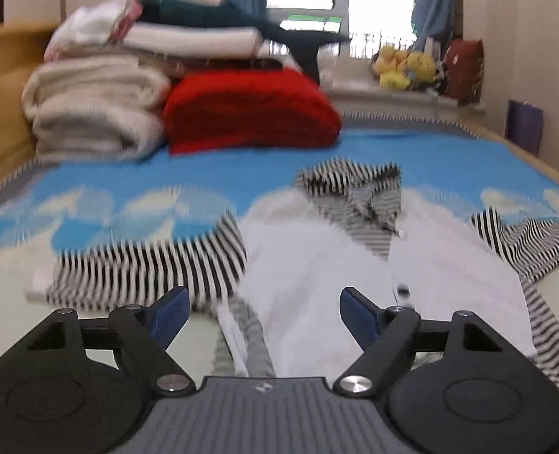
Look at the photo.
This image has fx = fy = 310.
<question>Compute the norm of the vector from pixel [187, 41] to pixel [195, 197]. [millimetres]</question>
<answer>582 mm.</answer>
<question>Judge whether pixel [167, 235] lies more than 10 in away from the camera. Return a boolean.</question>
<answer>True</answer>
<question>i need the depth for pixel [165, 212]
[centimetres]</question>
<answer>65.4 cm.</answer>
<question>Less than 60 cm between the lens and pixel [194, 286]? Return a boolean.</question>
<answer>True</answer>
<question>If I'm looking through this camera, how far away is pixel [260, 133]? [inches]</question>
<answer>37.8 in.</answer>
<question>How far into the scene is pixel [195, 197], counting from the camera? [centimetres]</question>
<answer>71.2 cm.</answer>
